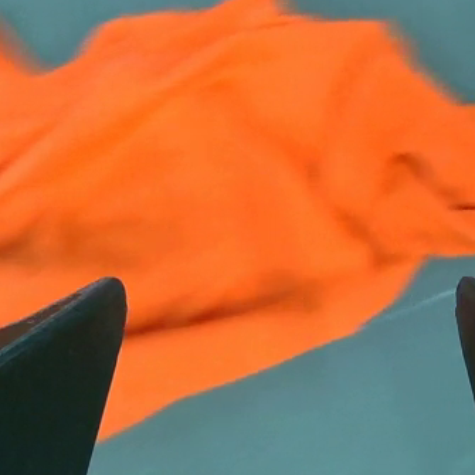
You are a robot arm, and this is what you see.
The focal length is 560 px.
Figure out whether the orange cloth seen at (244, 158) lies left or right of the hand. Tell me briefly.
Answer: Hmm, left.
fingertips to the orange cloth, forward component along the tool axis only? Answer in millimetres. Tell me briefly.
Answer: 139 mm in the pointing direction.
